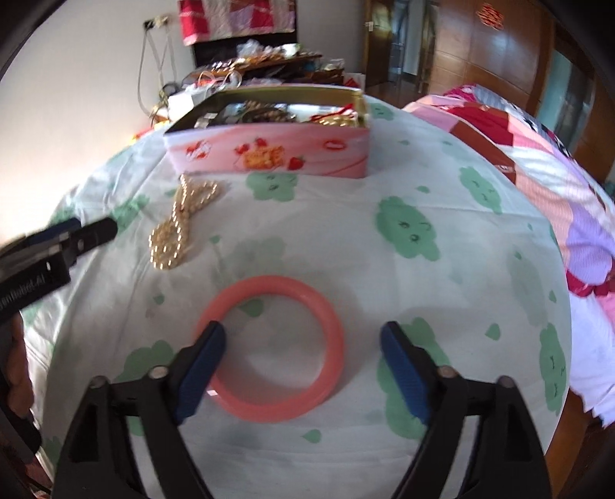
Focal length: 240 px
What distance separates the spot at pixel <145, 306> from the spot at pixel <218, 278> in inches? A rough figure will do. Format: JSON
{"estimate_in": 2}
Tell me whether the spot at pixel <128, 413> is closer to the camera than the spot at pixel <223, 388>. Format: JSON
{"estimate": true}
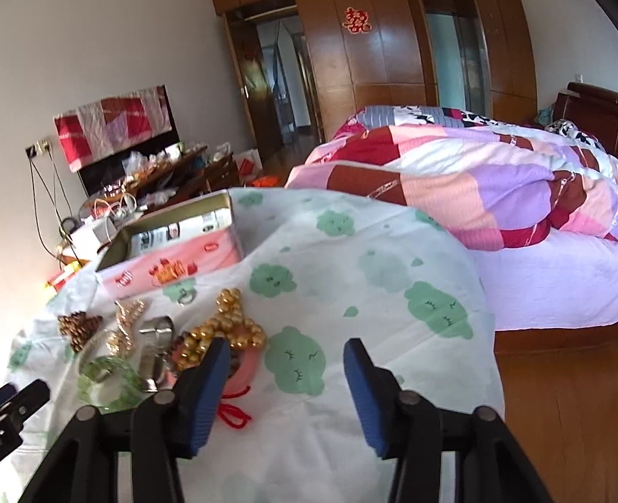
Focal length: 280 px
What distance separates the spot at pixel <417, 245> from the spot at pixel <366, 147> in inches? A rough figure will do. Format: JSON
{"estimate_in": 25}
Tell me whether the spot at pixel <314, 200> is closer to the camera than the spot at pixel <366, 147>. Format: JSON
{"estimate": true}
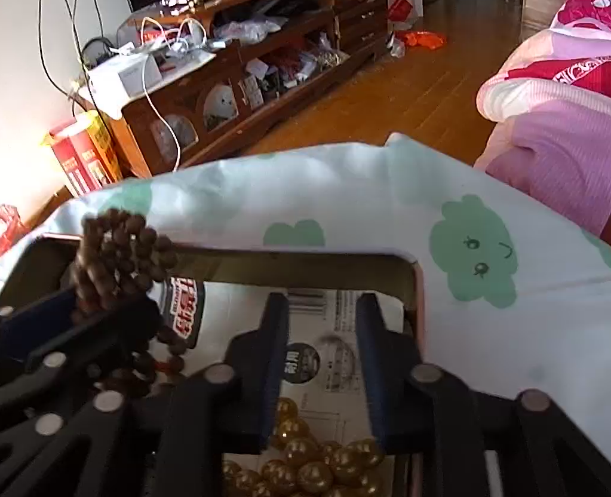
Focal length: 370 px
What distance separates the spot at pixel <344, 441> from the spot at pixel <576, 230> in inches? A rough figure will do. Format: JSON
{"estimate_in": 6}
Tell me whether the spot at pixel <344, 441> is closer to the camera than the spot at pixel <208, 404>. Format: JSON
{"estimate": false}
